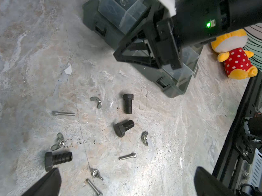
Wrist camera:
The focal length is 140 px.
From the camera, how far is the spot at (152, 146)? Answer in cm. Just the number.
31.4
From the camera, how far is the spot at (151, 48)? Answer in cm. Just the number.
19.4
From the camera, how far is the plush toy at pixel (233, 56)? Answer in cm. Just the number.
46.5
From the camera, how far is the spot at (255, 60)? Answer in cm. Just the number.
59.8
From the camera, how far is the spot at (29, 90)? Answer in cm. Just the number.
25.2
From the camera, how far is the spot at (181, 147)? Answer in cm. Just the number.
34.3
